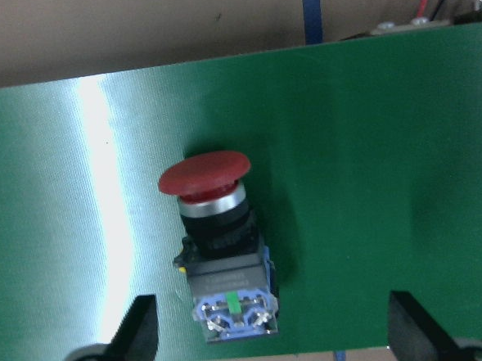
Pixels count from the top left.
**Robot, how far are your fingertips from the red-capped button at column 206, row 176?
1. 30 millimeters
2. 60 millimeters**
2. 60 millimeters

